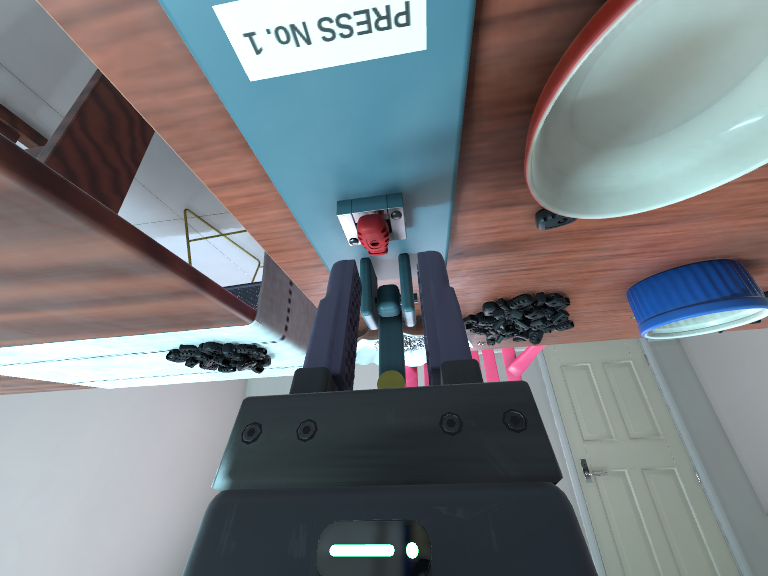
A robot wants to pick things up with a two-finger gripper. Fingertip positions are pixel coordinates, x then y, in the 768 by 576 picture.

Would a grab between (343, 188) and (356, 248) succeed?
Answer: No

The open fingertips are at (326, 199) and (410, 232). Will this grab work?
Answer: No

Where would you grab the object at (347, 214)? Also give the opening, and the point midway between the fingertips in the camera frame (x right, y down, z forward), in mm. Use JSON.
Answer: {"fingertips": [[323, 227], [425, 214]], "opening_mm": 57, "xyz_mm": [-6, -37, 162]}

